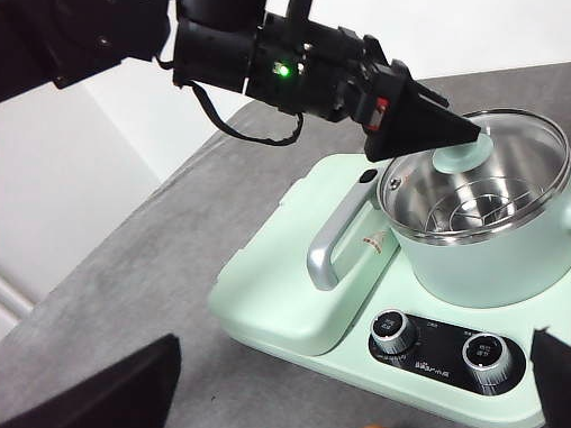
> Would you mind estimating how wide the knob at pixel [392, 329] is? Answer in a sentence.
I'd put it at 34 mm.
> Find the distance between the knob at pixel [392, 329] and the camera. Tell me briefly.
424 mm from the camera.
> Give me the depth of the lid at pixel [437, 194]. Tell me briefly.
Around 462 mm.
